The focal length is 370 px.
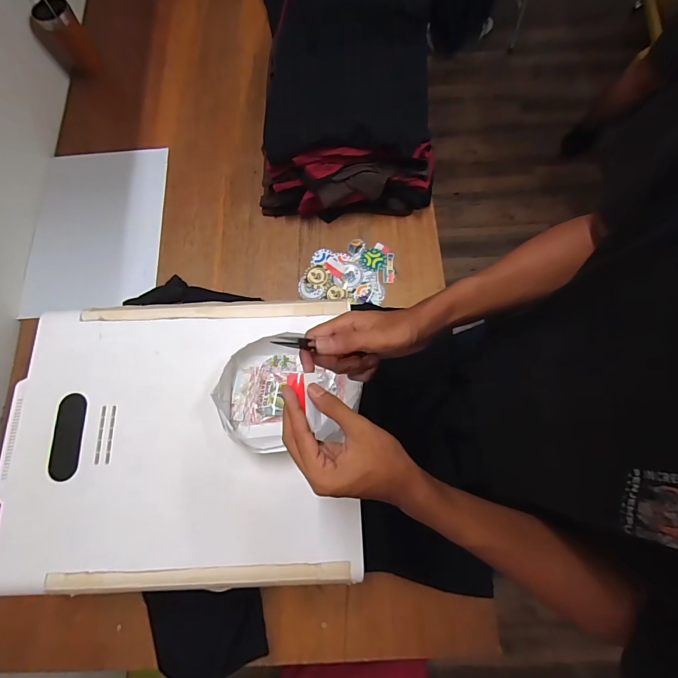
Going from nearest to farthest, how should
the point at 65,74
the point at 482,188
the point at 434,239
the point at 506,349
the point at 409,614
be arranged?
the point at 506,349
the point at 409,614
the point at 434,239
the point at 65,74
the point at 482,188

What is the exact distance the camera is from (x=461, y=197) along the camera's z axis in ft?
5.673

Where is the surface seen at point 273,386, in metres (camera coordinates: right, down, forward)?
(-0.095, 0.068, 0.547)

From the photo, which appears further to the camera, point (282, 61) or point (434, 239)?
point (282, 61)

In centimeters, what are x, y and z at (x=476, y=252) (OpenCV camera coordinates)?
(60.6, -38.9, 165.3)

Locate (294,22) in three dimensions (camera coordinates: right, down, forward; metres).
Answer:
(-0.113, -0.811, 0.932)

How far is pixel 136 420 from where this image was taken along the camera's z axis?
0.554 m

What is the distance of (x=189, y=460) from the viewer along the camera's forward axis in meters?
0.543

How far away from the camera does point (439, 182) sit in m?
1.738

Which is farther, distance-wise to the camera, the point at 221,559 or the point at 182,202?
the point at 182,202

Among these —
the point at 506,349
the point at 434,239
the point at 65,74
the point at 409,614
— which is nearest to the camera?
the point at 506,349

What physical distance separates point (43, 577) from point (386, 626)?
50.8cm

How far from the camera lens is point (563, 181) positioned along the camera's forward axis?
174.7 cm

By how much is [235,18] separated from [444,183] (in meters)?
1.087

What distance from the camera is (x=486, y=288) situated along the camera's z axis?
41.7cm

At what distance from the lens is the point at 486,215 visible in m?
1.717

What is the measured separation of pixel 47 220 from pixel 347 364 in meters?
0.840

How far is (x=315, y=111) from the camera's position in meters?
1.224

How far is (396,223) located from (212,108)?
575mm

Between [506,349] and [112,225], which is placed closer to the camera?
[506,349]

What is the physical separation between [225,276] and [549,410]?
0.644 meters

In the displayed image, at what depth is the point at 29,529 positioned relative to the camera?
51.5 cm

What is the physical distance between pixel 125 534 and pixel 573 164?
217.0cm
